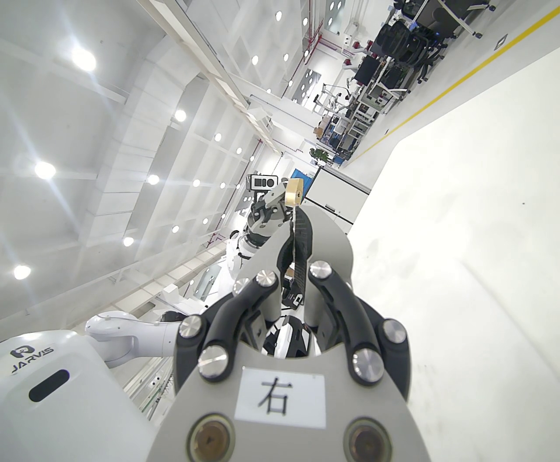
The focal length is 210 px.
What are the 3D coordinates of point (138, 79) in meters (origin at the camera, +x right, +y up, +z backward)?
(-1.896, 1.835, -2.482)

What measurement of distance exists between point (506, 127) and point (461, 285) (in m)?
0.208

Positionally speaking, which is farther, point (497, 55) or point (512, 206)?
point (497, 55)

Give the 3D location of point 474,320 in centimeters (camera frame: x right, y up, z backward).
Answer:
(16.5, -8.5, -17.6)

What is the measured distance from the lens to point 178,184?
4147 mm

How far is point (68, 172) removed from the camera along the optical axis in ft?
7.566

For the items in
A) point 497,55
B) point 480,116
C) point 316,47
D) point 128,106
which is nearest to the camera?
point 480,116

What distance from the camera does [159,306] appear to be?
4825mm

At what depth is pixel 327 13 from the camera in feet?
16.804

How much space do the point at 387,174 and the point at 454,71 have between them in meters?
3.025

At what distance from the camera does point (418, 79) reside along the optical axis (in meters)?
3.541

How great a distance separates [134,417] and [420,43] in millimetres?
5053

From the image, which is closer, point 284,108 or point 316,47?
point 284,108

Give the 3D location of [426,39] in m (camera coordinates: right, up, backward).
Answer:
(2.264, 2.970, -3.142)

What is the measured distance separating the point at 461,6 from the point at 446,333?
3.617 meters

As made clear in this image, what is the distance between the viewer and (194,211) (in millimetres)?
5136

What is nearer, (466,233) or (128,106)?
(466,233)

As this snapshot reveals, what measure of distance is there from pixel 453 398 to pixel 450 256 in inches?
5.71

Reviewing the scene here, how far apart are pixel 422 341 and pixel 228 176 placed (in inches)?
231.51

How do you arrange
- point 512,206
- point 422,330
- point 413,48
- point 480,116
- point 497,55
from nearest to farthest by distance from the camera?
point 512,206 → point 422,330 → point 480,116 → point 497,55 → point 413,48

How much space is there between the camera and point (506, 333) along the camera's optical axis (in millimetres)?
145

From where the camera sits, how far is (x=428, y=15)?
266.5cm

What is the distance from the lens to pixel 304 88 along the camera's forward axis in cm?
588.5
